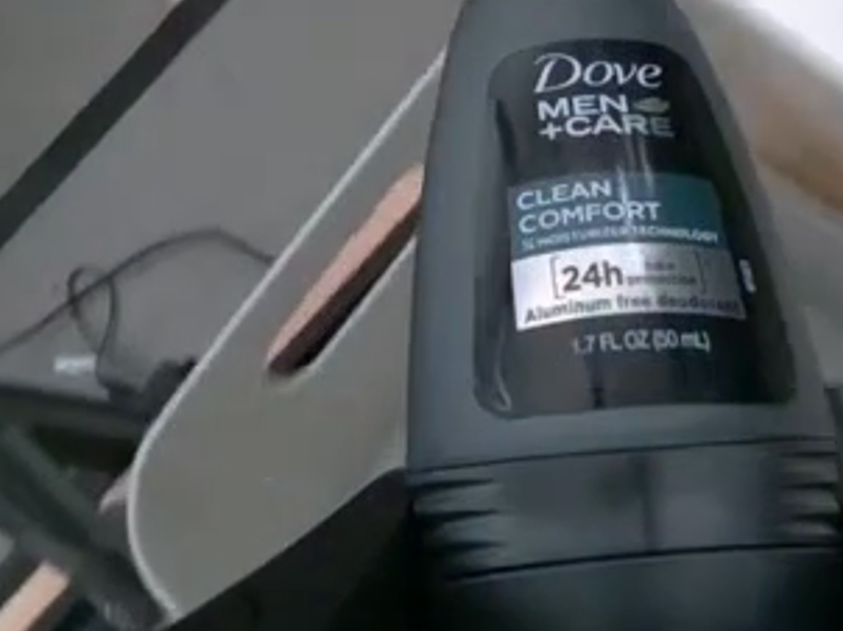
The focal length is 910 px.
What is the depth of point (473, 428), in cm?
8.8
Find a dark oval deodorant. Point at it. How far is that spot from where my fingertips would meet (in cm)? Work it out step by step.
Where the fingertips would meet: at (624, 521), depth ≈ 11.0 cm
Dark oval deodorant: at (623, 464), depth ≈ 8.4 cm
Forward = object depth − fingertip depth = 8.4 − 11.0 = -2.6 cm
Right of the fingertips ≈ -0.2 cm
Down from the fingertips ≈ -1.0 cm
Total distance = √(forward² + right² + down²) = √((-2.6)² + (-0.2)² + (-1.0)²) = 2.8 cm
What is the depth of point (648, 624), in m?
0.081
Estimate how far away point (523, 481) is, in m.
0.085
